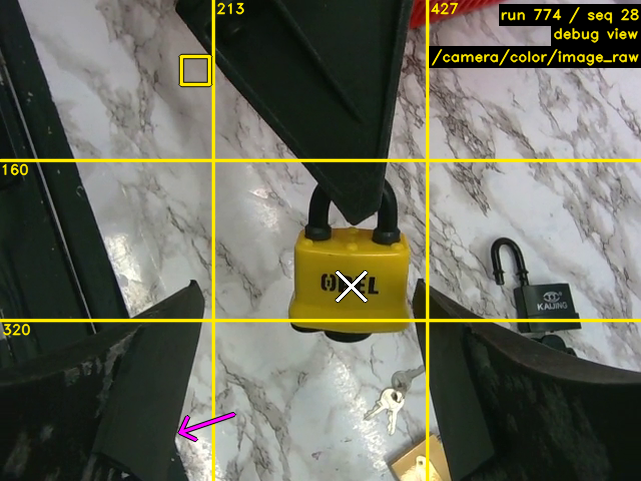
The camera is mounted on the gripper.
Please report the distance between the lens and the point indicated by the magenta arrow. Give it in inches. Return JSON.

{"estimate_in": 13.5}

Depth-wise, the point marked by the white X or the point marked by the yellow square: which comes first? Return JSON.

{"estimate": "point marked by the white X"}

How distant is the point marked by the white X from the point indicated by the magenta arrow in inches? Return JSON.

{"estimate_in": 11.1}

